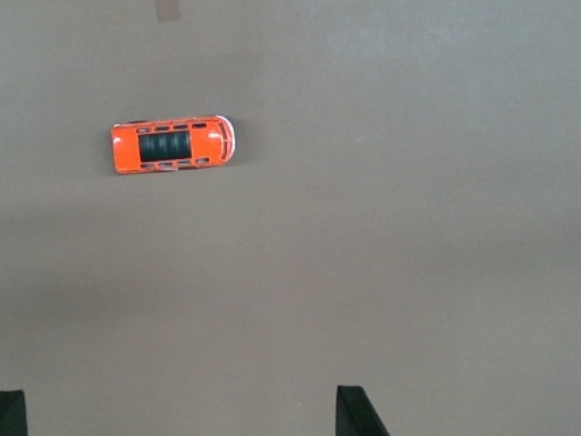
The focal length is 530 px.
What advance is still needed to bring the fingertips level with the bus at (x=170, y=147)? Report lengths in m. Round it.
0.35
lateral delta fingertips to the bus at (x=170, y=147)
Report lengths in m. Round it.
left 0.04
Per the end effector's camera, does it need to go up or down to point at the bus at (x=170, y=147)?
up
